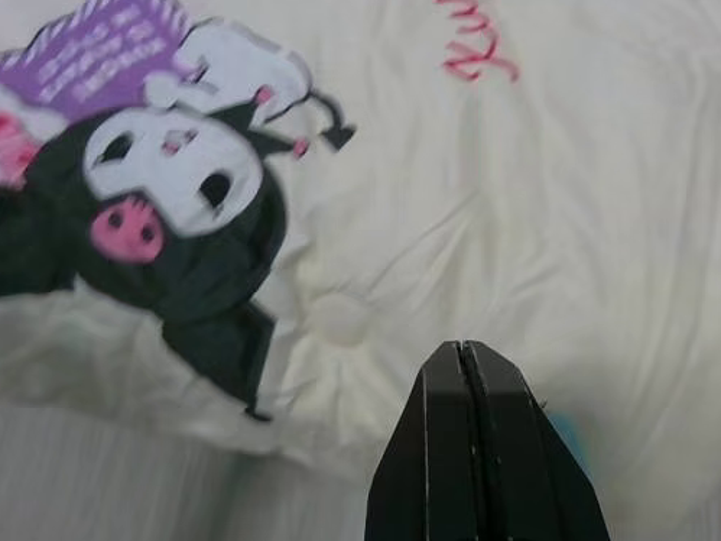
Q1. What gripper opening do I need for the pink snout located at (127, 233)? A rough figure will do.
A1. approx. 4 cm

